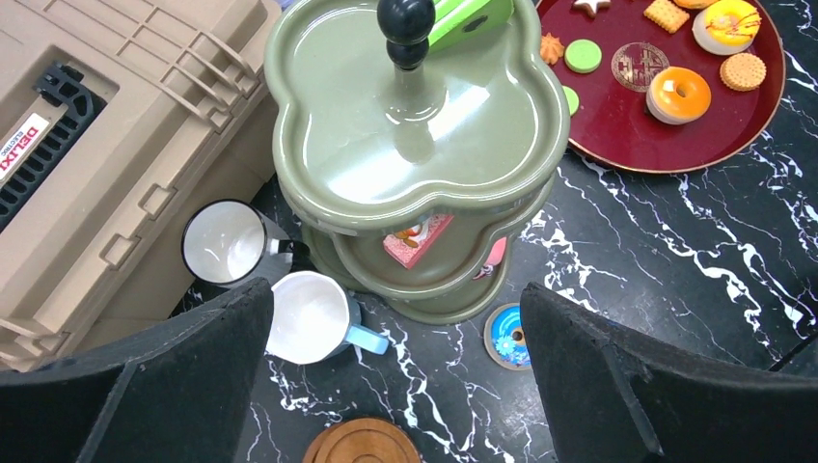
Which side of the orange donut, left or right as the camera sees it, would you poke so that it slides closer to the white mug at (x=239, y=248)? Right
If motion from the white mug's position to the orange donut's position continued one more equal step, would it end up to the left or right of the orange donut? Right
